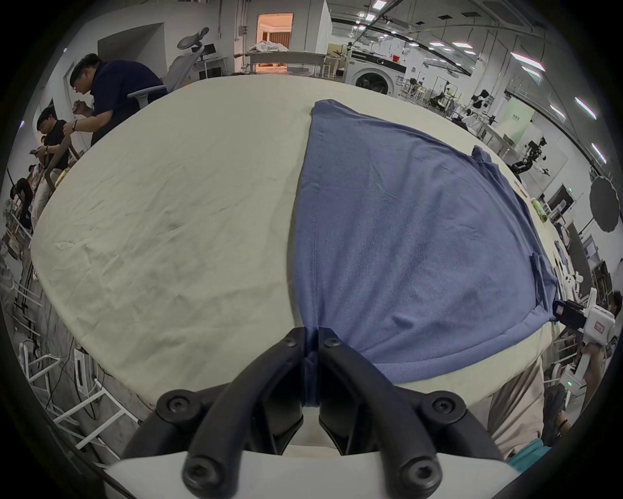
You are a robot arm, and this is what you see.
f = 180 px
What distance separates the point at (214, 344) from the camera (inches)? 4
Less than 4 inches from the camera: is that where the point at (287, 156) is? no
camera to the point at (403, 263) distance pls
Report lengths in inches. 7
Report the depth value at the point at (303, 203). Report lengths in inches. 7
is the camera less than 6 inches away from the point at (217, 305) yes
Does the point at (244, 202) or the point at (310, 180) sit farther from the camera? point at (310, 180)
